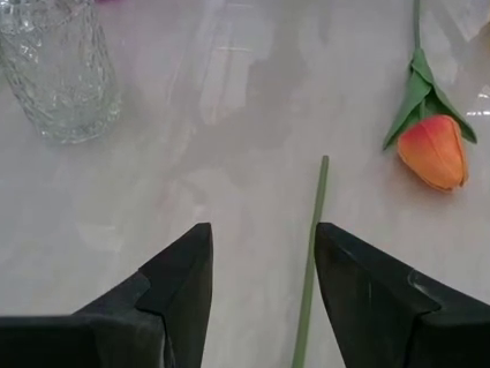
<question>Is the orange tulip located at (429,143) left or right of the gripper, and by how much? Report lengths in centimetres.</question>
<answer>10.2 centimetres to the right.</answer>
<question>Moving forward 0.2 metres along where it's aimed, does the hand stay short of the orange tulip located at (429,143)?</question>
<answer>No.</answer>
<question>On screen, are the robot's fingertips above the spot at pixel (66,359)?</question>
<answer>Yes.</answer>
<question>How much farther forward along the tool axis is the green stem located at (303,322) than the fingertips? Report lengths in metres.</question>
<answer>0.044 metres.</answer>
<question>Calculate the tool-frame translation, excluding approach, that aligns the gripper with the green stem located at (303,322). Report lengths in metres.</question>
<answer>0.025 metres to the right; 0.068 metres down.</answer>
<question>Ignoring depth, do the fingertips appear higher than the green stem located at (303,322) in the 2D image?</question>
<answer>Yes.</answer>
